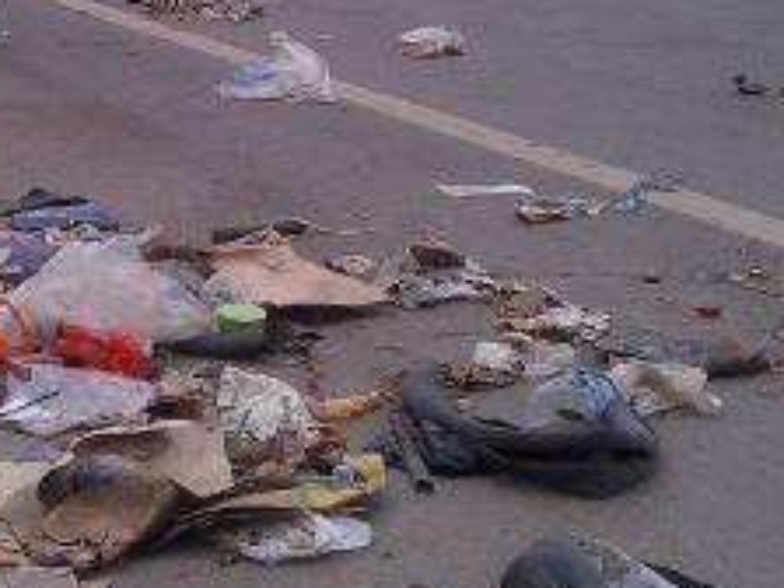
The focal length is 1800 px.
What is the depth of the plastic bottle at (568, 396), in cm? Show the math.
Endpoints: (526, 398), (621, 397)
Real span ~ 18.0 cm
Span in pixels = sqrt((621 - 526)**2 + (398 - 397)**2) = 95 px
Depth = focal length * real span / span in pixels = 1800 * 18.0 / 95 = 341.1 cm
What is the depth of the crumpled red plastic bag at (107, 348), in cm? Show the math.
Endpoints: (52, 340), (151, 357)
Real span ~ 20.6 cm
Span in pixels = sqrt((151 - 52)**2 + (357 - 340)**2) = 100 px
Depth = focal length * real span / span in pixels = 1800 * 20.6 / 100 = 370.8 cm
